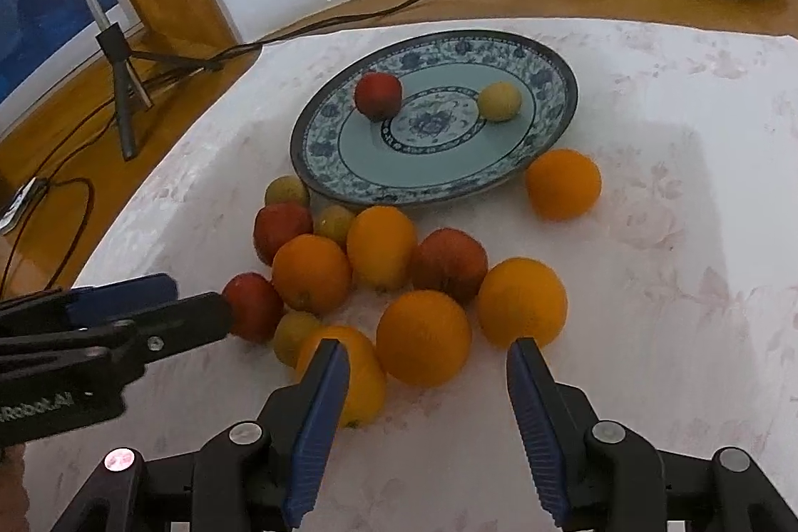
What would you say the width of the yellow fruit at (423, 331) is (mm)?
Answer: About 33 mm.
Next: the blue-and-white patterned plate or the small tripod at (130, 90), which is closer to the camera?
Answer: The blue-and-white patterned plate.
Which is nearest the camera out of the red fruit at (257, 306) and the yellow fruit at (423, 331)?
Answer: The yellow fruit.
